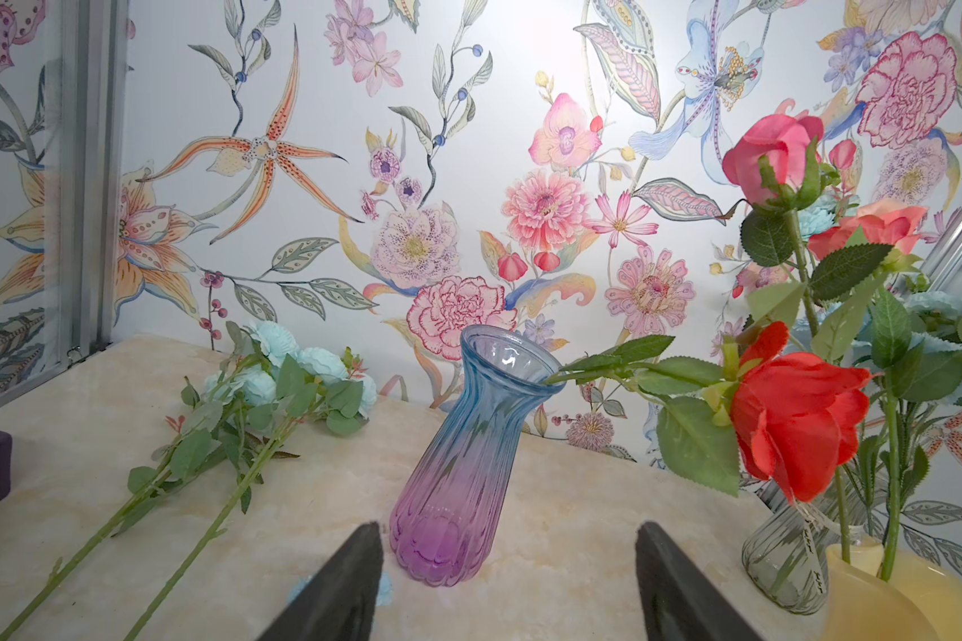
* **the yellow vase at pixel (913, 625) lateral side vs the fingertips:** Right.
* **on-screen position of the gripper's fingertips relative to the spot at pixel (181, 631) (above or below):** Above.
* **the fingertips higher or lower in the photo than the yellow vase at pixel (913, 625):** Higher.
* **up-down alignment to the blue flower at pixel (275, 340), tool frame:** 11.3 centimeters down.
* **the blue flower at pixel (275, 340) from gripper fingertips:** 42.3 centimeters.
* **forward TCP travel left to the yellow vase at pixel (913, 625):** 5.1 centimeters.
